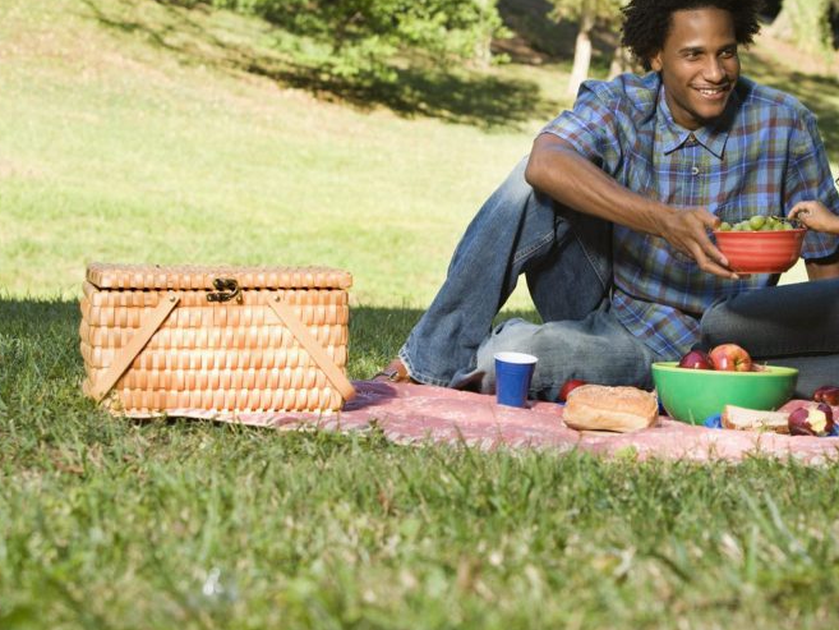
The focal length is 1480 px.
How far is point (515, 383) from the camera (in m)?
4.824
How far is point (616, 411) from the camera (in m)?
4.387
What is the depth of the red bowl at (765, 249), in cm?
446.1
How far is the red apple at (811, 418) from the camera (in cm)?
440.6
